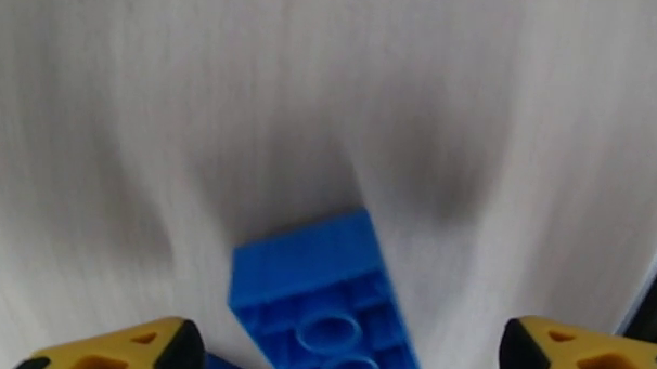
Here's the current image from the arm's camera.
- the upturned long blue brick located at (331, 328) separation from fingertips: 1cm.
